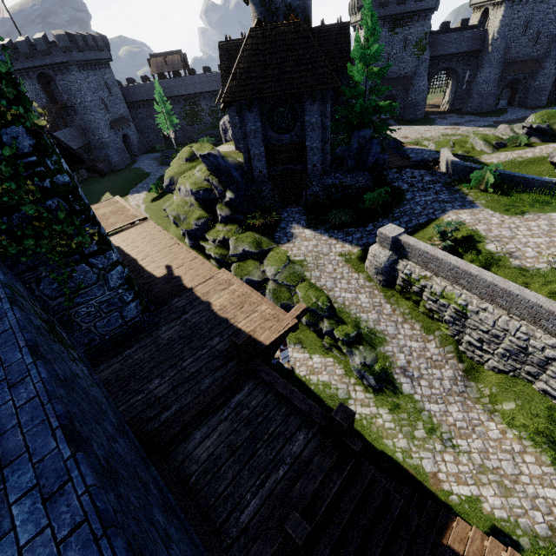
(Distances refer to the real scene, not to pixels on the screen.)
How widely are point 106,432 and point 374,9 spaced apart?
58.2 metres

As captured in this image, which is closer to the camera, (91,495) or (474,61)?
(91,495)

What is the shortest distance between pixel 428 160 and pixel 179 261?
20.6 metres

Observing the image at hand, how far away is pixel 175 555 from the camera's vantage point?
278cm

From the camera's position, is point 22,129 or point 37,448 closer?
point 37,448

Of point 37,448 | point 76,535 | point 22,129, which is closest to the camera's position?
point 76,535

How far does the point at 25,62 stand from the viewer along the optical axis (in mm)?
37938

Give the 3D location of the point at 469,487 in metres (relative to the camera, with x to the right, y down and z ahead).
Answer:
(6.64, 7.27, 9.63)

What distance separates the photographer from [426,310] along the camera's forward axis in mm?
13766

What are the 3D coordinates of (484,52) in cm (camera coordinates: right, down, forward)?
(3365, -3677, 4534)

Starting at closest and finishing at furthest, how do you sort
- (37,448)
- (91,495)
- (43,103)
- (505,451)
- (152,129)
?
(91,495), (37,448), (505,451), (43,103), (152,129)

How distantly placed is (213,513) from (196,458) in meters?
1.07

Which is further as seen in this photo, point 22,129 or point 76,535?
point 22,129

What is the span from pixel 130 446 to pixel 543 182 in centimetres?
2211

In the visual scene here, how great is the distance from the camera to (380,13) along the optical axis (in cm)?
4112

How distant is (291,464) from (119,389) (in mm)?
4865

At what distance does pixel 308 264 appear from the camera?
663 inches

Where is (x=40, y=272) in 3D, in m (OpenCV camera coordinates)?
(-5.72, -0.14, 6.69)

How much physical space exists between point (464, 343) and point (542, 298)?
358 cm

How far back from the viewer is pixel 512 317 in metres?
10.9

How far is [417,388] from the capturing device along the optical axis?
1212cm

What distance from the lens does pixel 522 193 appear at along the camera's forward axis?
16.0m

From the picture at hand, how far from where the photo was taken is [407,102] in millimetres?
47969
